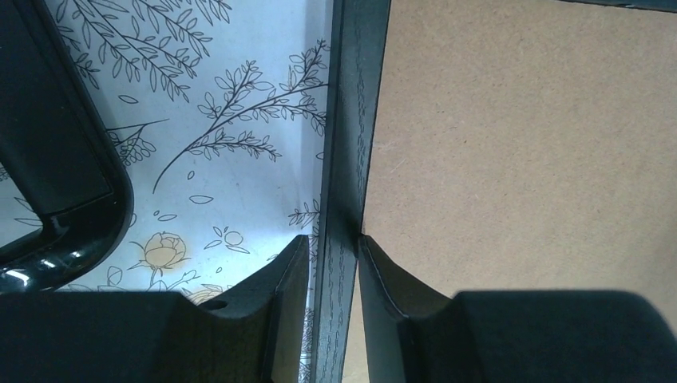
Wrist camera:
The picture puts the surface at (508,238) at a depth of 17.7 cm.
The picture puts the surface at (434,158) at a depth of 14.8 cm.
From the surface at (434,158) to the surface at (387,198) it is 2.7 cm.
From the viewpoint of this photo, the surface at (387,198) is 15.3 cm away.
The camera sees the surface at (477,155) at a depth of 15.2 cm.
